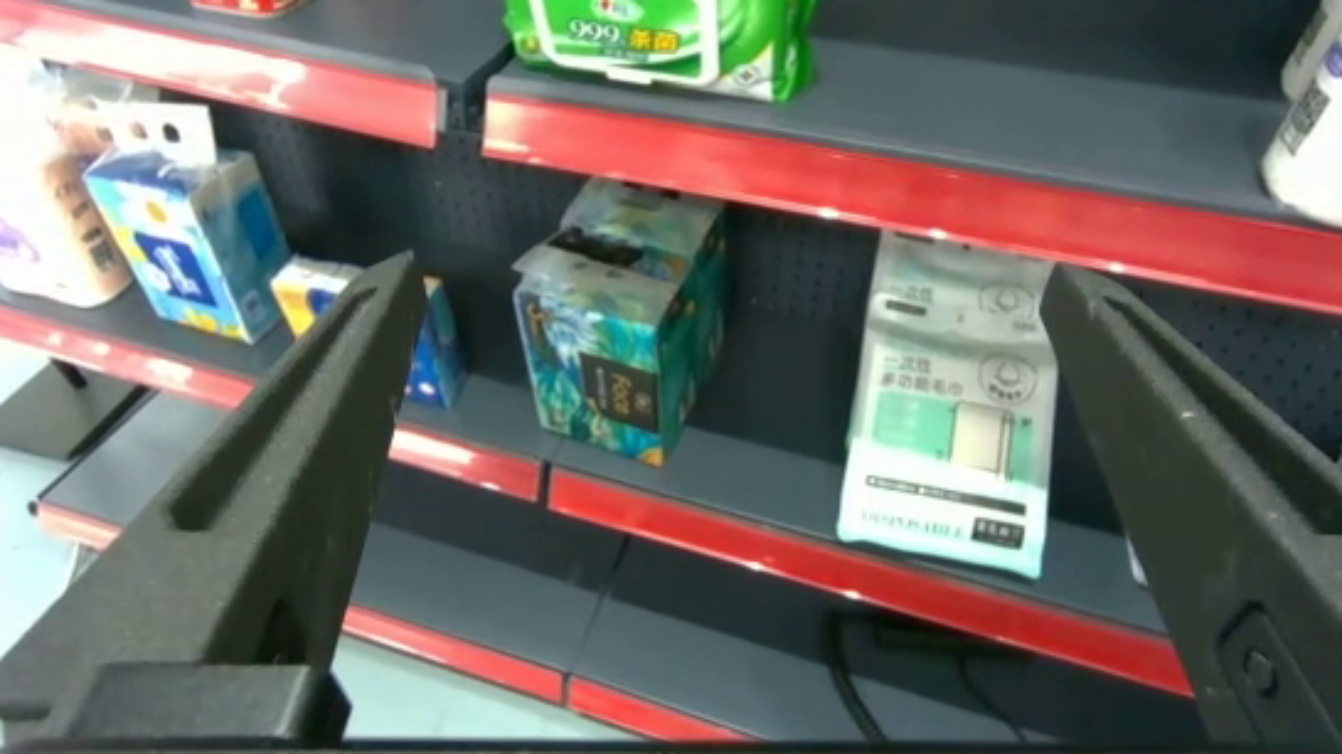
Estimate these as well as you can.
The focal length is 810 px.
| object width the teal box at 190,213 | 16.0 centimetres |
